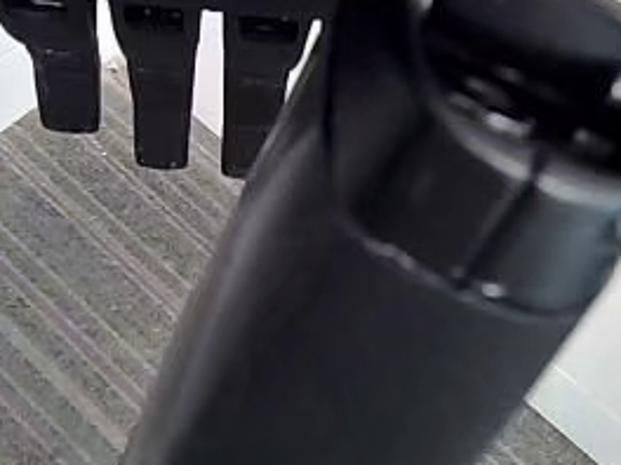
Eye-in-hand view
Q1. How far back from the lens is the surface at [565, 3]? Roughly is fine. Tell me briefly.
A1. 54 mm from the camera.

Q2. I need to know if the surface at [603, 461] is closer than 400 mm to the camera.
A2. nope

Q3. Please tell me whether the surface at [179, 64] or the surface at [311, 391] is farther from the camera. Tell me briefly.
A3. That would be the surface at [179, 64].

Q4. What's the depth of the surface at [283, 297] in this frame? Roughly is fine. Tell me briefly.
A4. It's 58 mm away.

